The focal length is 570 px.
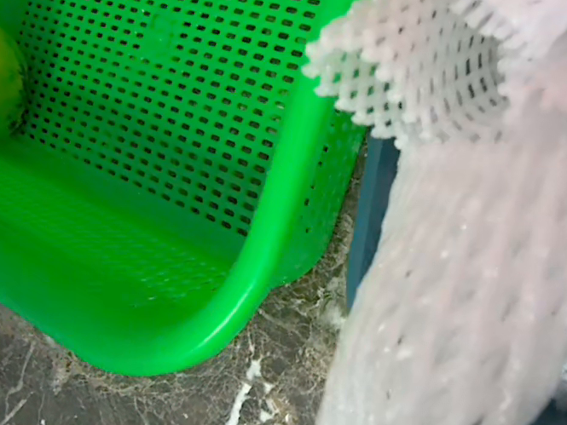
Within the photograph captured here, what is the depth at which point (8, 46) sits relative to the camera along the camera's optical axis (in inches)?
15.68

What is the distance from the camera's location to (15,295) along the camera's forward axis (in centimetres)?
25.3

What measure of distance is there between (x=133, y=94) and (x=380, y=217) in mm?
219

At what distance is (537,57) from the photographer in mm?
140

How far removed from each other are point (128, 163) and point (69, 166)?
4.8cm

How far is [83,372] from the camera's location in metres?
0.372

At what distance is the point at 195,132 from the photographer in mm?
340

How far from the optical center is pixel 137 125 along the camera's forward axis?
1.201 ft

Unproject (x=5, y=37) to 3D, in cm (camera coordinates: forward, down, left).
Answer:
(40.2, -10.0, 16.6)

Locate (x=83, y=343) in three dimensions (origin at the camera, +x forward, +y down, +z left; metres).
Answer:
(0.229, 0.046, 0.071)

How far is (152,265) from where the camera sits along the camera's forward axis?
29.2 centimetres

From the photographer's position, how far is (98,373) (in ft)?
1.196

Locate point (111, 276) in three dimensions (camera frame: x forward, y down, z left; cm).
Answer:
(27.2, 2.7, 7.2)

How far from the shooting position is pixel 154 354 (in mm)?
210
